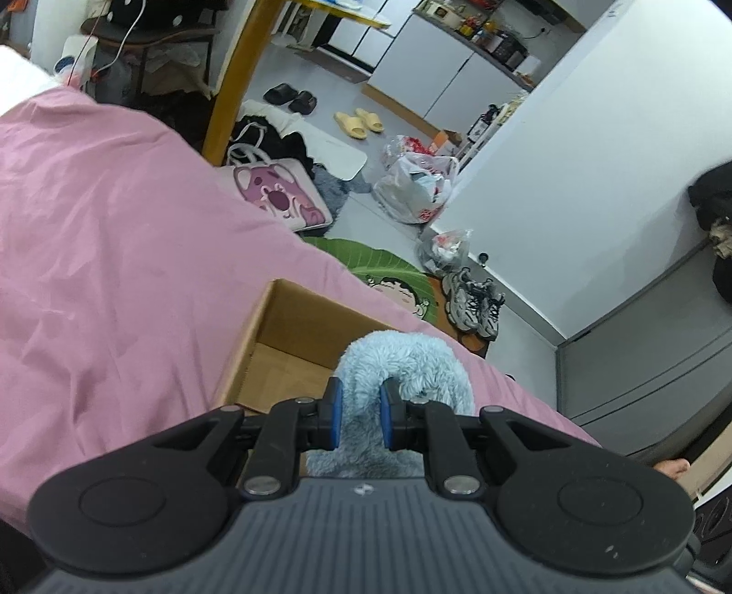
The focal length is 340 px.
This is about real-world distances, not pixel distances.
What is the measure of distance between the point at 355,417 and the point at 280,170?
1.022 m

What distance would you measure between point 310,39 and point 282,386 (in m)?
2.990

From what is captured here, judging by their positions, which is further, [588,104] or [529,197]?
[529,197]

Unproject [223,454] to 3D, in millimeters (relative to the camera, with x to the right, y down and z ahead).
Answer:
(-34, 37, 73)

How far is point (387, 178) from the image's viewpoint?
129.1cm

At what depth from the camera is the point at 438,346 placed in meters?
0.167

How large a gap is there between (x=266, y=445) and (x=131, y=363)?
0.245 meters

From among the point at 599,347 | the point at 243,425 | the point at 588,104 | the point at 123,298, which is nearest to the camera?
the point at 243,425

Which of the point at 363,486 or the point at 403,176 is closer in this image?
the point at 363,486

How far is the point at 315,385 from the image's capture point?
316 mm

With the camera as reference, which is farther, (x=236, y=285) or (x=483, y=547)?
(x=236, y=285)

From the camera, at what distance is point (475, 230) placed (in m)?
1.306

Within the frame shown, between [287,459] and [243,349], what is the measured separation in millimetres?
157

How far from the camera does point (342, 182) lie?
1.307 m

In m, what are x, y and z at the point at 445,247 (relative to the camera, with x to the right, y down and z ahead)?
(0.307, -0.214, 1.222)

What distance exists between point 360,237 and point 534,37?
2.141 meters

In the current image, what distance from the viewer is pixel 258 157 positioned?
1016 mm

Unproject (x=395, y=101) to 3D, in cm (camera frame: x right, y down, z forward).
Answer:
(23.1, -142.4, 205.8)

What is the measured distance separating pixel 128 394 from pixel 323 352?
0.597ft

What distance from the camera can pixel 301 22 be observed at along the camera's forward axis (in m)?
2.022

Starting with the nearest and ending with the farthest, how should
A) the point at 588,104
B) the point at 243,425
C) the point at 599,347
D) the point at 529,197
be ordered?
the point at 243,425, the point at 588,104, the point at 529,197, the point at 599,347

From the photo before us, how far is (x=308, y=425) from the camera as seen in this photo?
0.097 metres

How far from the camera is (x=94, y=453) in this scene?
18.3cm
